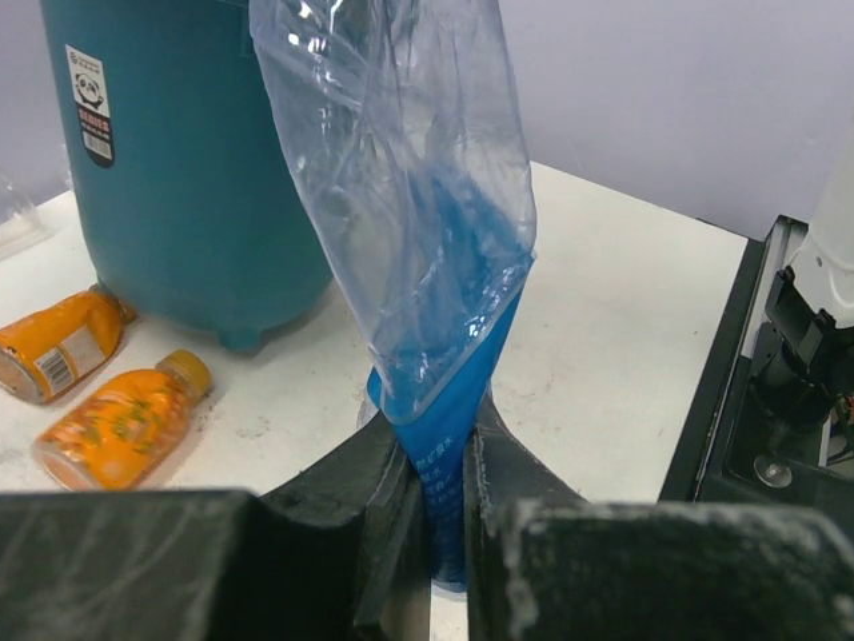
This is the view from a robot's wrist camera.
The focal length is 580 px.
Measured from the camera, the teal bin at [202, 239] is 38.2 cm away.
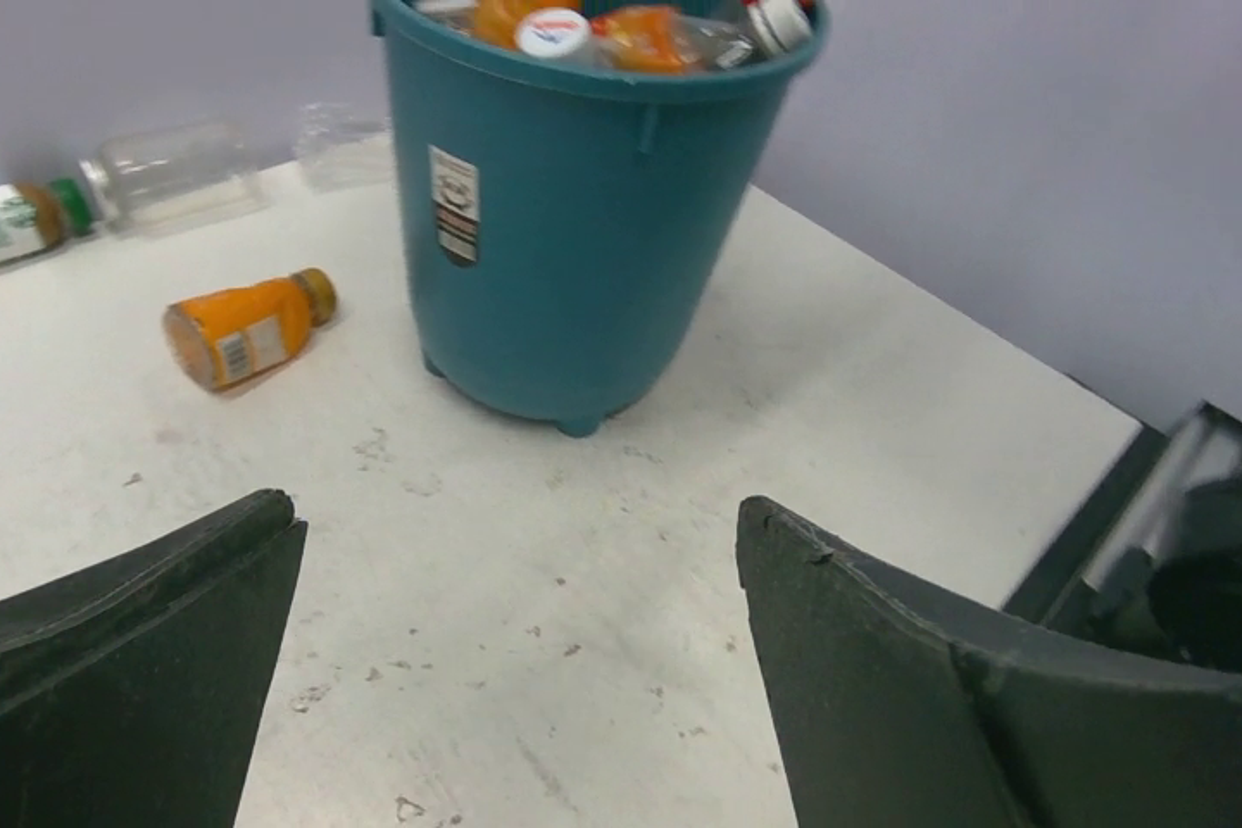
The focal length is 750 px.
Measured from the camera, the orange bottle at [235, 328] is 50.6 cm away.
